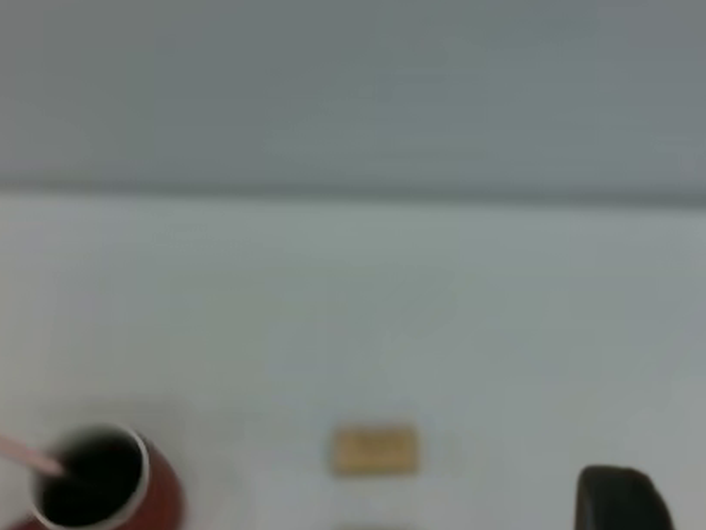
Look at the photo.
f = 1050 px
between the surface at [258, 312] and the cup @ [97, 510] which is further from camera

the surface at [258, 312]

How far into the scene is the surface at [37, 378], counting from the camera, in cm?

81.9 cm

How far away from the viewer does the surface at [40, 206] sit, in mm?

909 mm

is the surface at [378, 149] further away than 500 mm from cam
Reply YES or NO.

YES

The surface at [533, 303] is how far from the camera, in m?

0.831 m

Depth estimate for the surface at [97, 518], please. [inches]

27.5 in

